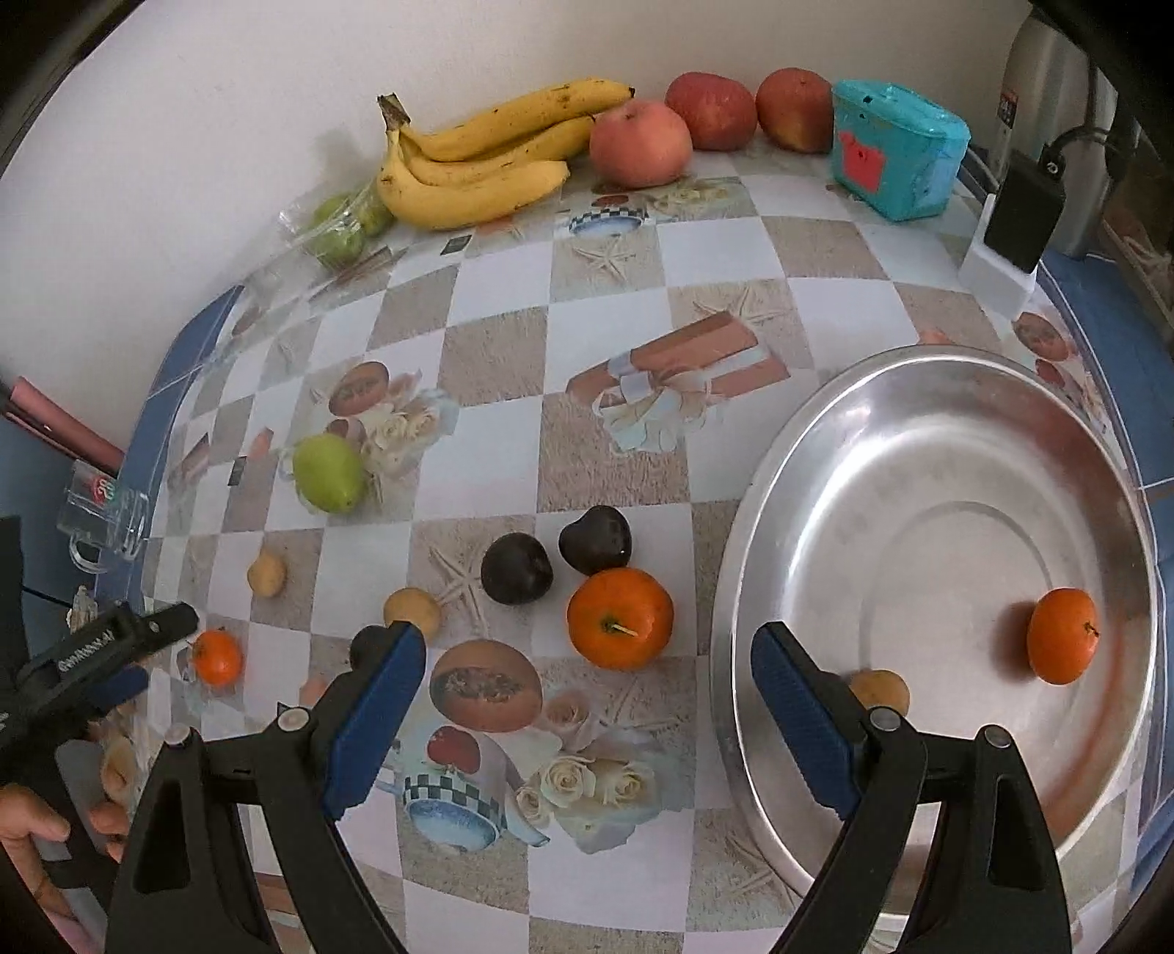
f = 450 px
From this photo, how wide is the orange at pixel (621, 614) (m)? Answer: Best guess: 0.035 metres.
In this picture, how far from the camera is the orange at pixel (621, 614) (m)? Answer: About 0.143 metres from the camera.
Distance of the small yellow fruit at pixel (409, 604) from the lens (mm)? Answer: The small yellow fruit at pixel (409, 604) sits about 175 millimetres away.
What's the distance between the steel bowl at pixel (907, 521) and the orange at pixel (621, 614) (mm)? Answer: roughly 124 millimetres
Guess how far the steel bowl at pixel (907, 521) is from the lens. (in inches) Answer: The camera is 5.9 inches from the steel bowl at pixel (907, 521).
